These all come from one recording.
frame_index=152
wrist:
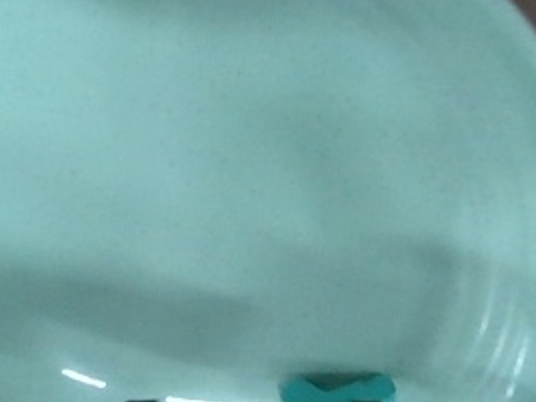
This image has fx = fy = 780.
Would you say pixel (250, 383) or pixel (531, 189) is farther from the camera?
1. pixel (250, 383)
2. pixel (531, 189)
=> 1
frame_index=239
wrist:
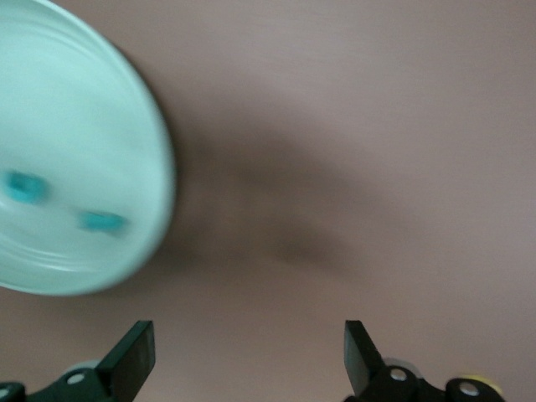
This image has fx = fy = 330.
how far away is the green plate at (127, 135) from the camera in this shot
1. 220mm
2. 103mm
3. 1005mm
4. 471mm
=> 1
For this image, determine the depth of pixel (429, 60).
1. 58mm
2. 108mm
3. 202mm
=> 3
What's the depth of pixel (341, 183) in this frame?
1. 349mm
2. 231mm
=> 2
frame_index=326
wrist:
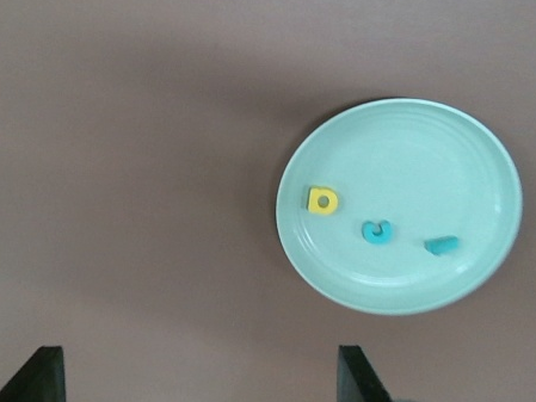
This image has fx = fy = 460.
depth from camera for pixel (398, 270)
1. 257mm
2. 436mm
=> 2
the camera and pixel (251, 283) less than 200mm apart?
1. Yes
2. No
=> 2
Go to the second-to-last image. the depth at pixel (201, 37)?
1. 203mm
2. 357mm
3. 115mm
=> 1
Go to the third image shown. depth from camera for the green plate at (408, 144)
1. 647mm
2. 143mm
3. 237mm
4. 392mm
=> 4
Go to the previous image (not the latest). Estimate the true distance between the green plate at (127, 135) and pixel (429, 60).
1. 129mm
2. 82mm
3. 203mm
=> 3
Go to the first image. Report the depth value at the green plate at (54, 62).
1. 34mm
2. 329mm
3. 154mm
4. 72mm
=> 3
